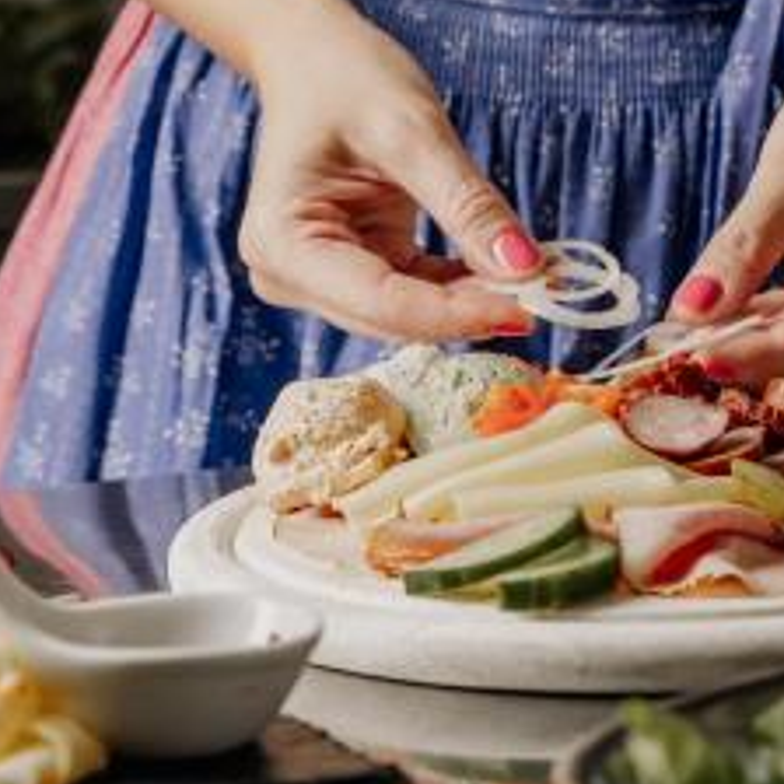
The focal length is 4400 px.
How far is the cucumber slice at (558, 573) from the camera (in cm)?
137.2
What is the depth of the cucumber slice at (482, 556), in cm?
138.1
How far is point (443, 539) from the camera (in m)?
1.41
